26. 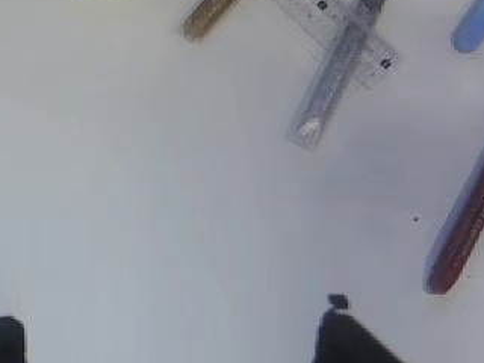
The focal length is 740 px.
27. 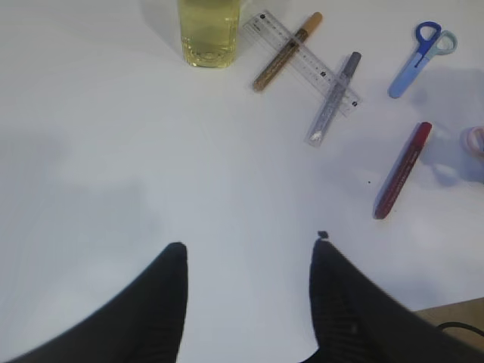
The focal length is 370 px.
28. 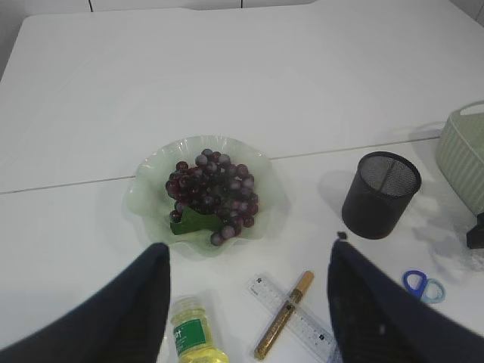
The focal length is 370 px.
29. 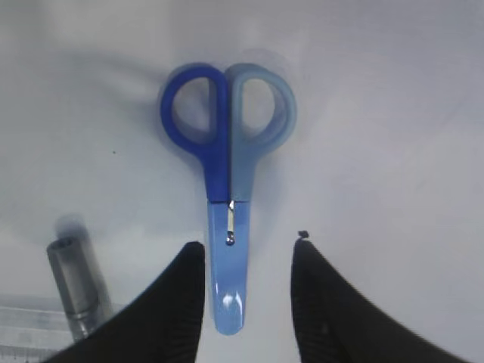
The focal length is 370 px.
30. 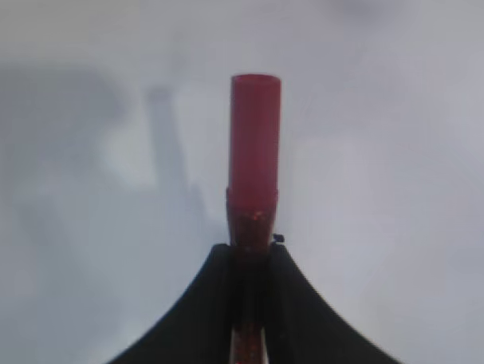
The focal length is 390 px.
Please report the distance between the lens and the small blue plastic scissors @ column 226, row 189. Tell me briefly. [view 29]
Looks like 15.4 cm.
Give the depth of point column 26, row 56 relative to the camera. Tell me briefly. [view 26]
That's 41.1 cm.
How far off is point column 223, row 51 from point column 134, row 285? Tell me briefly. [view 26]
It's about 14.7 cm.
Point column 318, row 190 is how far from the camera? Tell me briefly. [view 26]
42.3 cm or so.
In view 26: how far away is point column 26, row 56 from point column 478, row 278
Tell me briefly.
I'd say 27.9 cm.
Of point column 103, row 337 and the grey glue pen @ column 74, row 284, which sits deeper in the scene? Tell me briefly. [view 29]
I'd go with the grey glue pen @ column 74, row 284.
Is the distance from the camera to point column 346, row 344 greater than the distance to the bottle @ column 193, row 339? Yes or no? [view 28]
No
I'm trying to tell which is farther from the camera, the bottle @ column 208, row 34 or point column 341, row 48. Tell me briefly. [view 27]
Looks like point column 341, row 48.
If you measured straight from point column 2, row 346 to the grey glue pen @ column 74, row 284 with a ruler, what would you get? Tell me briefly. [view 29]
roughly 5.2 cm
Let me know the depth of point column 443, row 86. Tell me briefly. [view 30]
About 20.9 cm from the camera.
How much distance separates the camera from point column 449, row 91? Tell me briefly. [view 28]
I'd say 79.9 cm.
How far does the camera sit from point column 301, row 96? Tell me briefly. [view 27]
Maybe 43.3 cm.
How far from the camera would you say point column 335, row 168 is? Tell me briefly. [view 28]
Around 64.3 cm.
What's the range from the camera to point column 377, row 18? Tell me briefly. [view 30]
20.7 cm.
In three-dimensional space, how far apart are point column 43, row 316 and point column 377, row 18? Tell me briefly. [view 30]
It's about 22.9 cm.
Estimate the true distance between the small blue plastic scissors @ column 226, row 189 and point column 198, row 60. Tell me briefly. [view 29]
Just about 5.2 cm.
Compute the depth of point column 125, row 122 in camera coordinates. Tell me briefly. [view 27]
Close to 40.6 cm.
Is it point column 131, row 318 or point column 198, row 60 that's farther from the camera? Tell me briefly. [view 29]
That's point column 198, row 60.
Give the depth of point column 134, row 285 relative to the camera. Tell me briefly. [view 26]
Roughly 38.8 cm.
